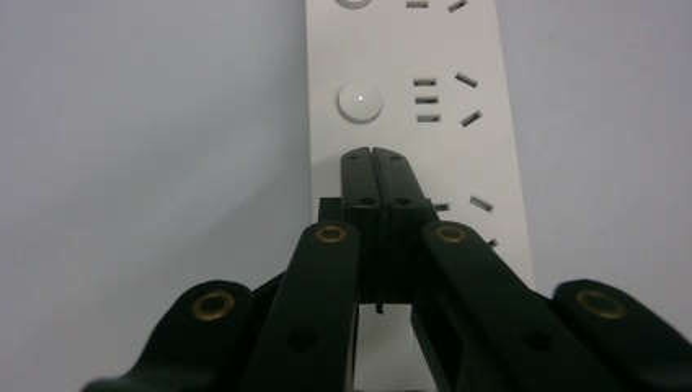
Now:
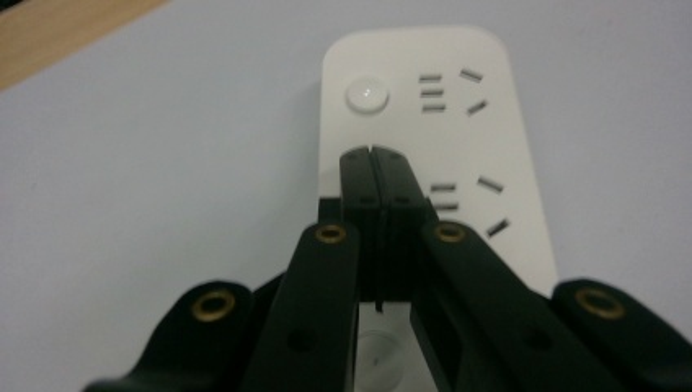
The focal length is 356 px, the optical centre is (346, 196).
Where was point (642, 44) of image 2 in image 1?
out of view
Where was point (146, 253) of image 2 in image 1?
[131, 60]
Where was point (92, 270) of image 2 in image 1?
[77, 76]
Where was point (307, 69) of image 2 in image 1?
out of view
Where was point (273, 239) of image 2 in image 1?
[257, 46]
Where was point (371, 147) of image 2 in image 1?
moved
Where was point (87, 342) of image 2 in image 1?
[87, 137]
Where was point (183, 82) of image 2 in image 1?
out of view
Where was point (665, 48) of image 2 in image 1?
out of view
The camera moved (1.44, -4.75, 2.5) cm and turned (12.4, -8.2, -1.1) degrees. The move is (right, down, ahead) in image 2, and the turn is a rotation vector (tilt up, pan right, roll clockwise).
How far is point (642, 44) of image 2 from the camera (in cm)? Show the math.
In image 1: out of view, so can't triangulate
Depth ≈ 16.5 cm
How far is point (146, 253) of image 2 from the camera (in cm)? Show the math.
In image 1: (131, 60)
Lens distortion: small
Without the rotation = (131, 60) rotated by (-12.4, 8.2, 1.1) degrees = (206, 146)
Disparity in y = 146 − 253 = -107 px
Pixels from centre = 146 − 196 = -50 px
Depth = (focal length × move down − pixels from centre × move ahead) ÷ disparity = (356 × (-4.75) − (-50) × 2.5) ÷ (-107) = (-1691 − (-125)) ÷ (-107) = -1566 ÷ (-107) = 14.6 cm
